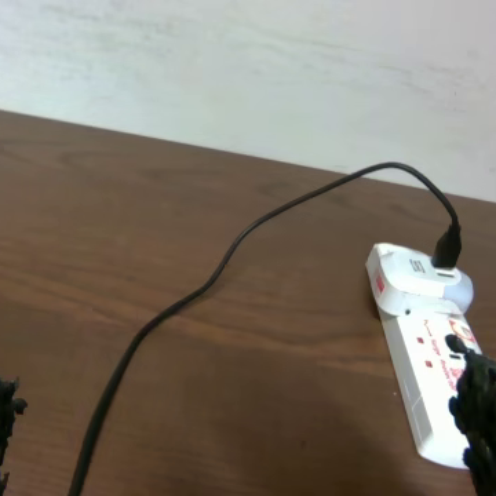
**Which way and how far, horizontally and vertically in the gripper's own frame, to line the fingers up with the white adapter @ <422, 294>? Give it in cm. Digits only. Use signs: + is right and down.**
[14.6, 9.6]

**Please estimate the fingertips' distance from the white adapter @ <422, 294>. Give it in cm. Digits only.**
27.4

